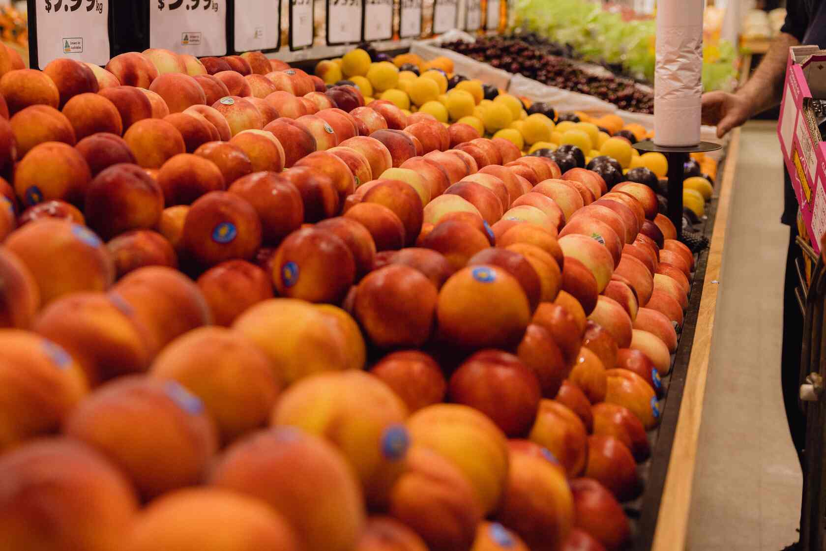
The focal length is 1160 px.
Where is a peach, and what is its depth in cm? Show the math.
Pixel: (165, 437)
Endpoints: (81, 404), (210, 458)
Span in pixels = √((210 − 81)² + (458 − 404)²) = 140 px
Physical span ≈ 6.8 cm
Distance = focal length × physical span / span in pixels = 1160 × 6.8 / 140 = 56.3 cm
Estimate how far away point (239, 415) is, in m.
0.59
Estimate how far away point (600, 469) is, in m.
0.70
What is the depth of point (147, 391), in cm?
57.0
